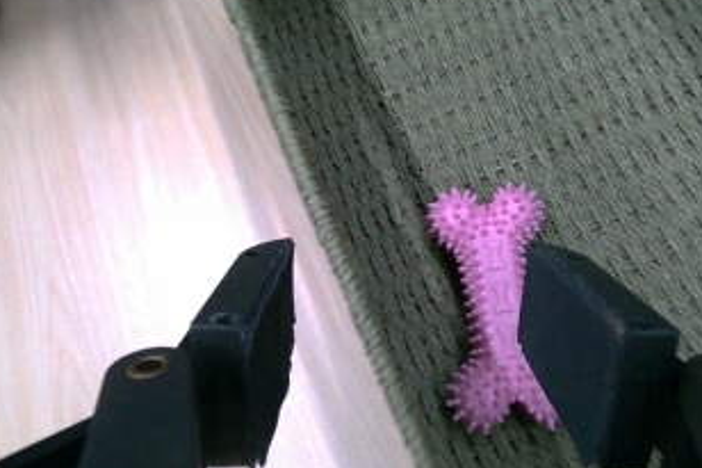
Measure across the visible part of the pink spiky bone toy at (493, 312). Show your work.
Physical size ≈ 10.1 cm
Edges: (486, 204), (500, 420)
Size in pixels = sqrt((500 - 486)^2 + (420 - 204)^2) = 216 px
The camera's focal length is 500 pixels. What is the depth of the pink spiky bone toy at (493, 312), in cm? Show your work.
Depth = focal length * physical size / size in pixels = 500 * 10.1 / 216 = 23.4 cm
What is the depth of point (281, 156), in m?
0.309
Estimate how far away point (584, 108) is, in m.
0.287
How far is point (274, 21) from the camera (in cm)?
33.5
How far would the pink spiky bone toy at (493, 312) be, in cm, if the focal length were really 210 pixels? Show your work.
Depth = focal length * physical size / size in pixels = 210 * 10.1 / 216 = 9.8 cm
